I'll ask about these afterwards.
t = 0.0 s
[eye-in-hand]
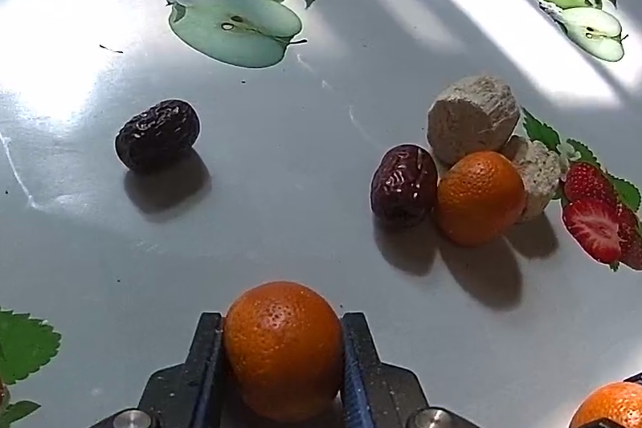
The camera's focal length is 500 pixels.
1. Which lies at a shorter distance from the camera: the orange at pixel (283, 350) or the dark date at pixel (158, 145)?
the orange
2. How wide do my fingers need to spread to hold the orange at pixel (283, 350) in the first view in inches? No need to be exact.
1 inch
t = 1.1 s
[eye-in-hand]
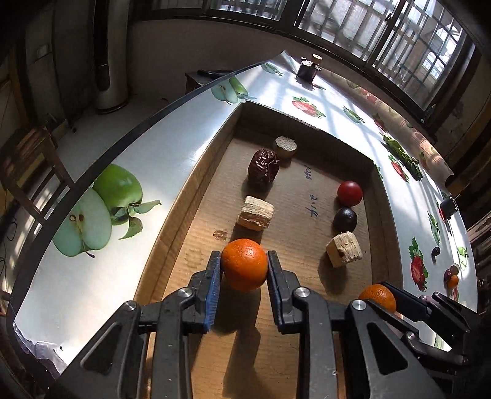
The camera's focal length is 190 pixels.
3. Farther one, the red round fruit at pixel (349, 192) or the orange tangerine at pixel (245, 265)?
the red round fruit
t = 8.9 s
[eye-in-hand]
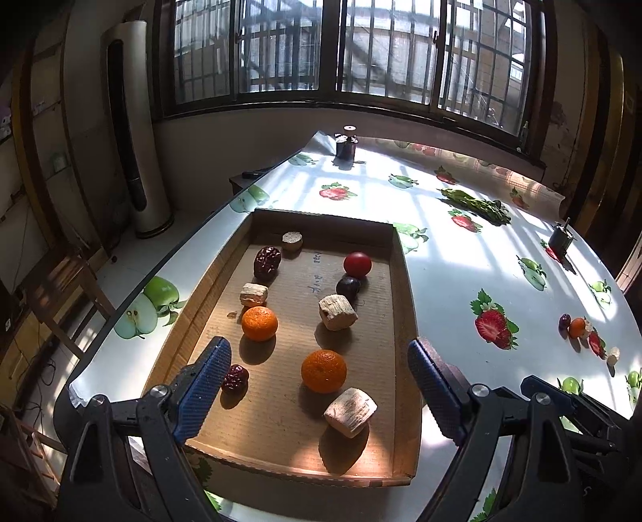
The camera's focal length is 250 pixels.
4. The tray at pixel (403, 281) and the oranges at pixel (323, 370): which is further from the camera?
the tray
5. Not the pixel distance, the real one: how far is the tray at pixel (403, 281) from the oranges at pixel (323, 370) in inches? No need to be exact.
5 inches
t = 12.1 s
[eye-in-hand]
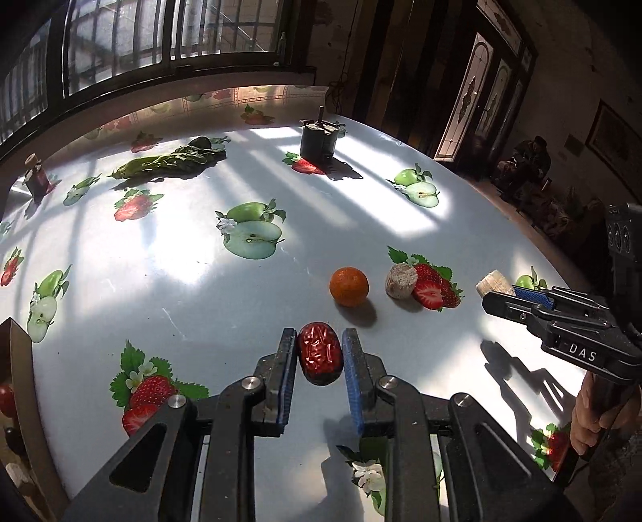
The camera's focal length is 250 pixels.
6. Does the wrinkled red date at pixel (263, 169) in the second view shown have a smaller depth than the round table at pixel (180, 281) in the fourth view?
yes
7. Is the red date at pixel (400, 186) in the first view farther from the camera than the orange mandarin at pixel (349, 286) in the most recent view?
no
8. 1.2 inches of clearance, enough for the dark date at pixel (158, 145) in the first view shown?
yes
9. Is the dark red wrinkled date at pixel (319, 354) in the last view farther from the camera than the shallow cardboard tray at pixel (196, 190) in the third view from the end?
no
